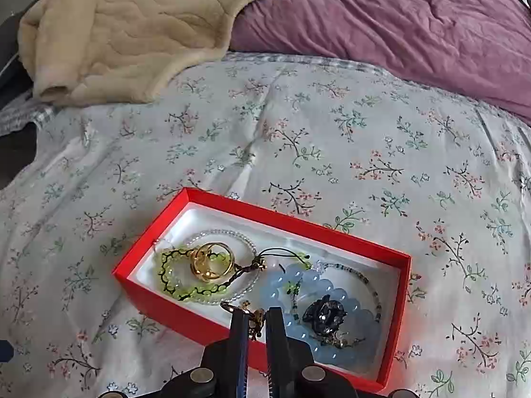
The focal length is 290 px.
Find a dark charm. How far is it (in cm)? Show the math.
Pixel: (327, 313)
Endpoints: (309, 305), (340, 326)
Apparent size = √((340 - 309)² + (326 - 305)²) = 37 px
Physical size ≈ 2.2 cm
Depth = focal length · physical size / apparent size = 290 · 2.2 / 37 = 17.2 cm
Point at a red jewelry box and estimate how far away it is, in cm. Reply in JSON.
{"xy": [151, 302], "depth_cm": 18.4}
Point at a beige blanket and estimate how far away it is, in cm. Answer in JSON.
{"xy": [114, 26], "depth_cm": 50.6}
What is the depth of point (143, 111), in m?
0.409
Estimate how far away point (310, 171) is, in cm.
31.1
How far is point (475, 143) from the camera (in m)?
0.291
